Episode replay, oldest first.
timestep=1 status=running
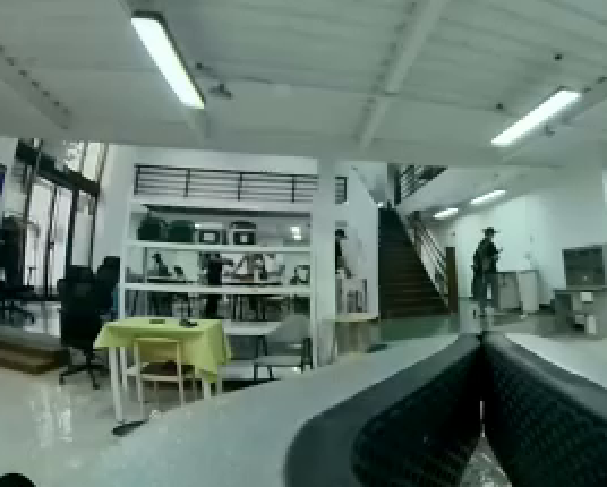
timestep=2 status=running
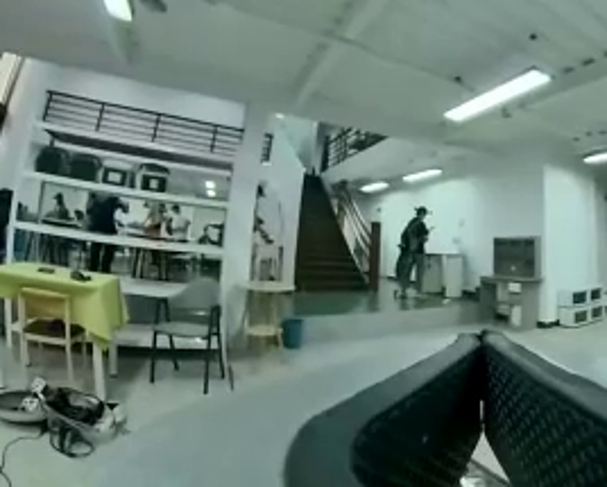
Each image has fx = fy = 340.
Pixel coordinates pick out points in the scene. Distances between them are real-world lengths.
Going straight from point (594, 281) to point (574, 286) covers 0.57 m.
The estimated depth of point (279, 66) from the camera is 3.44 m.
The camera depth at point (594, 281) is 3.99 m.
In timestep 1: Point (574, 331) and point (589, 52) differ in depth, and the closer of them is point (589, 52).
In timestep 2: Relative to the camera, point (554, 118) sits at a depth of 3.29 m.
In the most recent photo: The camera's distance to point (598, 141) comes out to 3.45 m.
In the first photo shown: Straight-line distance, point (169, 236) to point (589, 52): 4.41 m.
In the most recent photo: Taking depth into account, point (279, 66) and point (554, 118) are 3.39 m apart.
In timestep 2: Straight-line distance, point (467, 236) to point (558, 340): 2.37 m.
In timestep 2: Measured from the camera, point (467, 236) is 5.08 m away.
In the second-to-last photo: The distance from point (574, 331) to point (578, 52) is 3.89 m.
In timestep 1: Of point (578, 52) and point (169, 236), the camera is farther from point (169, 236).
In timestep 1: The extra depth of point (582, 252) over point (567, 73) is 1.54 m.
